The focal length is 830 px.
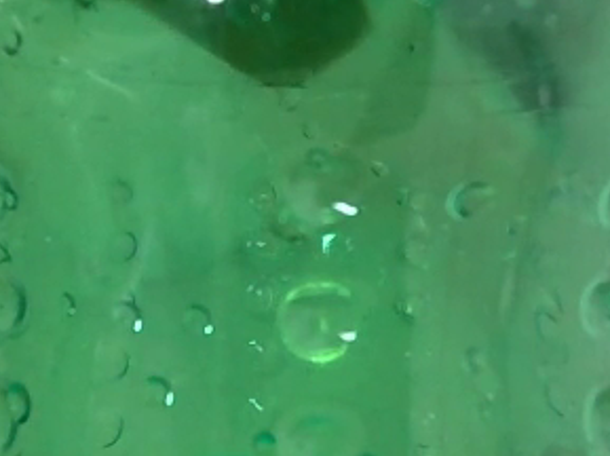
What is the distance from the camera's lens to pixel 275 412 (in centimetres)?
4.4

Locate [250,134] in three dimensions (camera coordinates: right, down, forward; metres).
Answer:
(-0.003, -0.006, 0.049)

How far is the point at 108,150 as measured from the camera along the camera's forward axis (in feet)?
0.162

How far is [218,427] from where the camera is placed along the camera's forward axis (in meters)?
0.044

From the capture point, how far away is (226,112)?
0.161 ft

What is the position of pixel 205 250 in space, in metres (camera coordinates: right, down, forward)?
(-0.006, 0.001, 0.048)

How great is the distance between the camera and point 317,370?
4.5 cm

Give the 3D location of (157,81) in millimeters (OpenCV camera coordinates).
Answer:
(-9, -9, 50)

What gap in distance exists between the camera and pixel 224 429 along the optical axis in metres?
0.044

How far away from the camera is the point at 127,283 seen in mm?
48

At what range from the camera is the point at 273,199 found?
0.160ft

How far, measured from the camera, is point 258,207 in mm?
48
